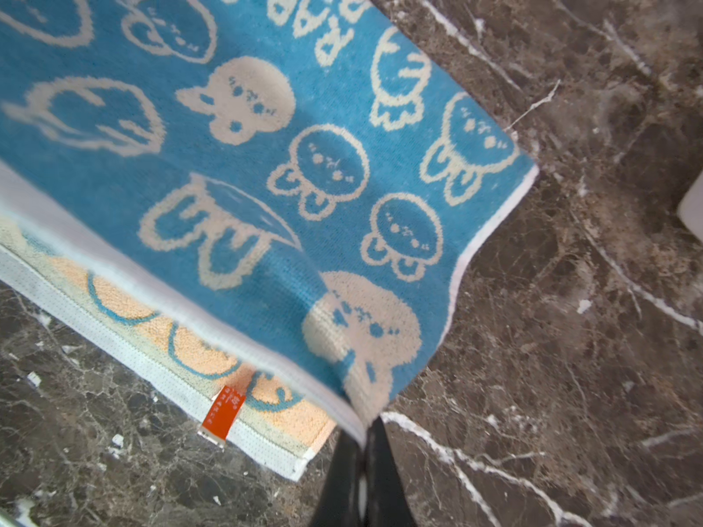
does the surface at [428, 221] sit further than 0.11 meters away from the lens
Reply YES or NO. YES.
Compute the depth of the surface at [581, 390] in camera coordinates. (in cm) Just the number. 21.0
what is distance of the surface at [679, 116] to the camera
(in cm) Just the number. 19.9
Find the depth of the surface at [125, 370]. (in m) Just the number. 0.199
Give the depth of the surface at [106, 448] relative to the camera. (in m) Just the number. 0.202
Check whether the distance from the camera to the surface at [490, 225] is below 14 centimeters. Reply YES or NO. NO.
